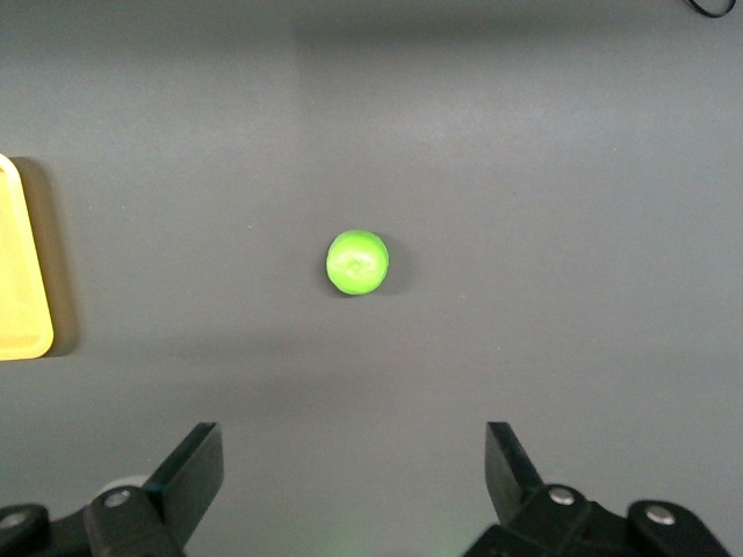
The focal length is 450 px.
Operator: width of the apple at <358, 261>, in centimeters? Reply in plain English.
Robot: The real width of the apple at <358, 261> is roughly 7.6 cm.
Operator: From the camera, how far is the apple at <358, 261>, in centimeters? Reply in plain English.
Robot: The estimated depth of the apple at <358, 261> from the camera is 52.0 cm.
